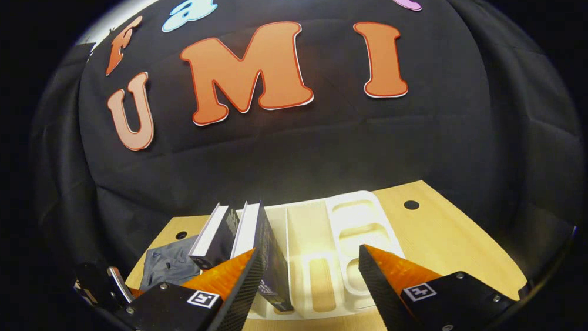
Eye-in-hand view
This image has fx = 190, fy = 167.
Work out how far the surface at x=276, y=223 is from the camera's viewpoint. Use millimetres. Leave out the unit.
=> 395
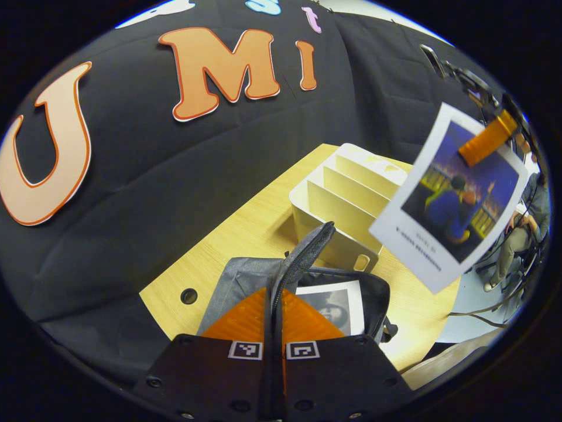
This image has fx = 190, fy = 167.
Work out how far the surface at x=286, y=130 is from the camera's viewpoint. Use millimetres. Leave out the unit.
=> 639
